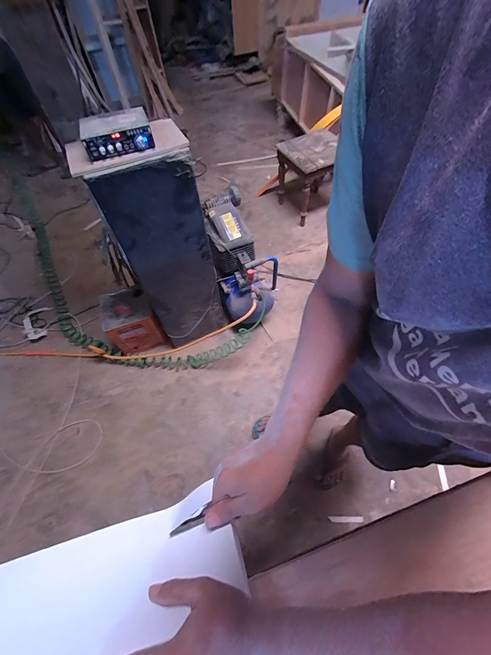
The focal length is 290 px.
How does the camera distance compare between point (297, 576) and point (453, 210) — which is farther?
point (297, 576)

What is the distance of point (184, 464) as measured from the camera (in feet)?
4.088

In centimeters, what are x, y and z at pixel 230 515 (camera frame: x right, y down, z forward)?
(-1.9, 23.3, 35.5)

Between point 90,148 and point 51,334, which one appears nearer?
point 90,148

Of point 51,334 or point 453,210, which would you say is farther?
point 51,334

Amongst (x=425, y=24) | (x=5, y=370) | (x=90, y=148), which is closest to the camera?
(x=425, y=24)

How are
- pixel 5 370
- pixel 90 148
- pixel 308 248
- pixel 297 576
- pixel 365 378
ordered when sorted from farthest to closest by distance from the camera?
pixel 308 248, pixel 5 370, pixel 90 148, pixel 365 378, pixel 297 576

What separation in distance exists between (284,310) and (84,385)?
1.152 metres

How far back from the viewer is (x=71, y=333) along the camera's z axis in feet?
5.463

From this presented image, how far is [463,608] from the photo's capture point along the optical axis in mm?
198

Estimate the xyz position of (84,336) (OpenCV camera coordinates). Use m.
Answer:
(-0.923, 0.051, 1.636)

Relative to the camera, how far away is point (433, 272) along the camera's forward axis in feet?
0.659

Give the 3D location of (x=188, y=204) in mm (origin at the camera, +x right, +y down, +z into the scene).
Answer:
(-186, -401, 934)

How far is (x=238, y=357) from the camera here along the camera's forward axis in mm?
1509

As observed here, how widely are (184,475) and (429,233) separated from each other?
1294 millimetres

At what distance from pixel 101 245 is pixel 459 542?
7.747 feet

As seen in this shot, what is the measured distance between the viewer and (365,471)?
121.9cm

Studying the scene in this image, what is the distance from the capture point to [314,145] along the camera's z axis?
1.792 m

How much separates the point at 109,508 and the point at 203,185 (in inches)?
93.15

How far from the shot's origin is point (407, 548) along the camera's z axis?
0.402 m

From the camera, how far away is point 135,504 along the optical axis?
3.778 feet

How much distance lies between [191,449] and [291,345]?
72.0cm

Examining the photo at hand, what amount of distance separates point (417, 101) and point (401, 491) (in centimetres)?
138.3
